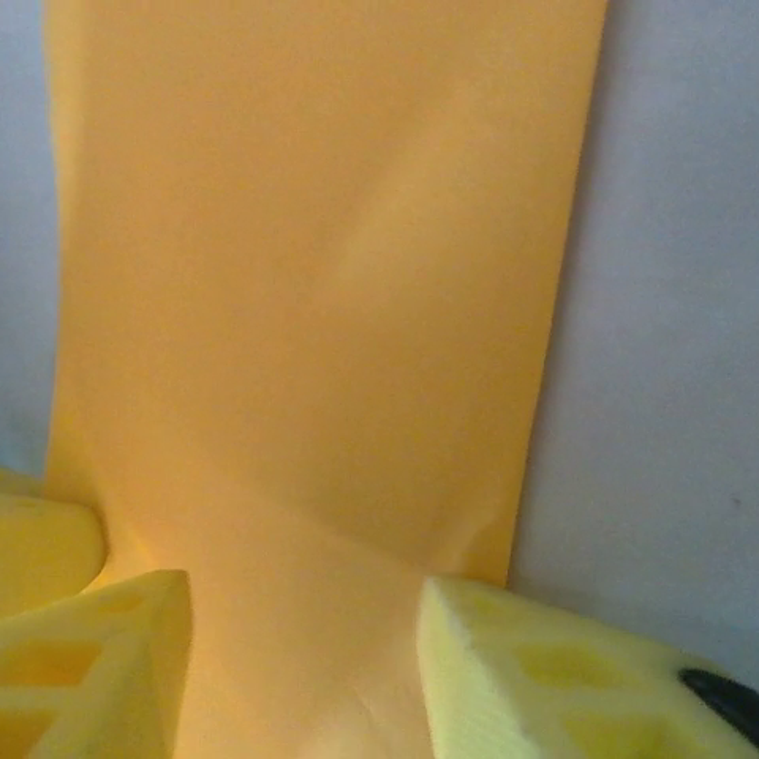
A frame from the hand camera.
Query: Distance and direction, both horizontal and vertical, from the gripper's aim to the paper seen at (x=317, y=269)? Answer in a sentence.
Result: Aligning the claw with the paper seen at (x=317, y=269) in the gripper's frame takes 0.001 m right and 0.044 m up.
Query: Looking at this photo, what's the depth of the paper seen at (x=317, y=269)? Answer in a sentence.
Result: Relative to the camera, the paper seen at (x=317, y=269) sits at a depth of 0.097 m.
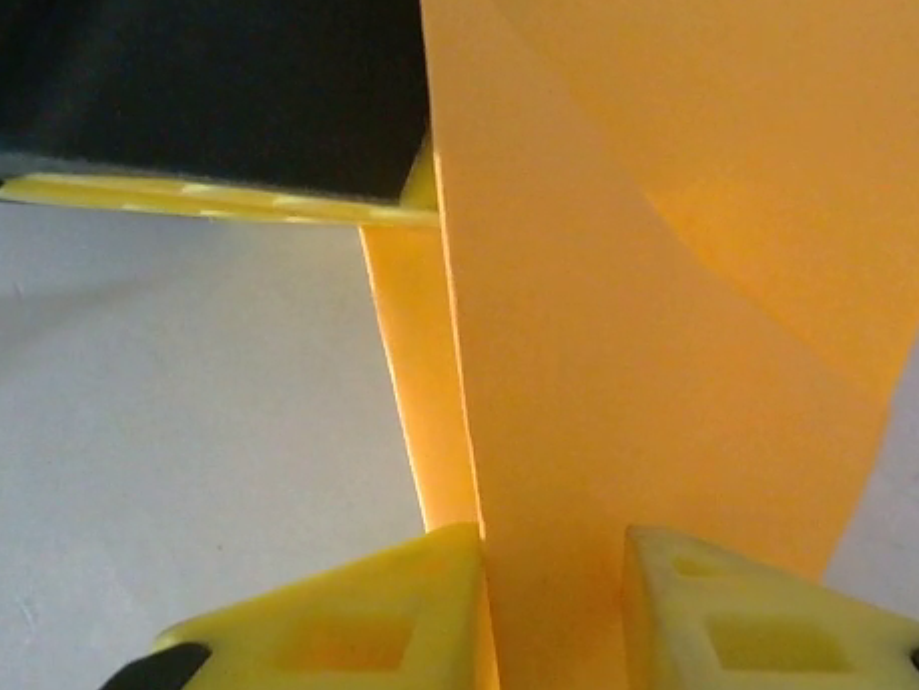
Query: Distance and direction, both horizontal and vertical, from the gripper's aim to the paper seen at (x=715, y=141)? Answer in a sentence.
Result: Aligning the claw with the paper seen at (x=715, y=141) in the gripper's frame takes 0.024 m right and 0.037 m up.
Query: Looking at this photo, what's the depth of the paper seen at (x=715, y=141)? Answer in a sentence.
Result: Relative to the camera, the paper seen at (x=715, y=141) sits at a depth of 0.122 m.
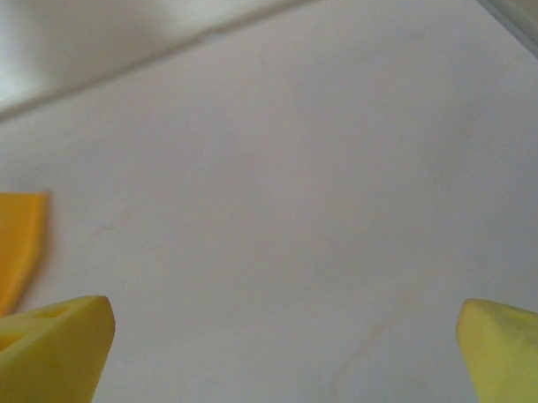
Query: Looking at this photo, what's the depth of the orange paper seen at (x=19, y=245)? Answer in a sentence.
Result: Relative to the camera, the orange paper seen at (x=19, y=245) sits at a depth of 0.345 m.
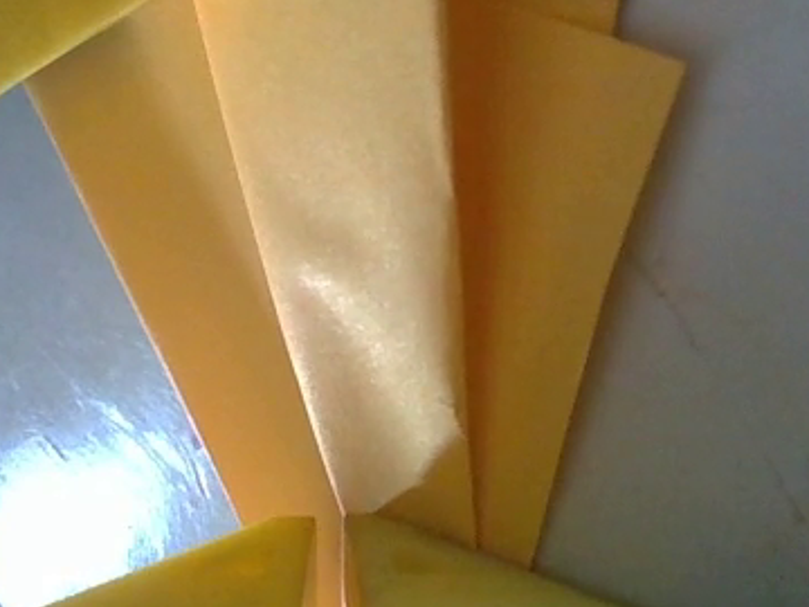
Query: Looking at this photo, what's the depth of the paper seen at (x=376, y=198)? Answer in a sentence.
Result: Relative to the camera, the paper seen at (x=376, y=198) sits at a depth of 0.071 m.
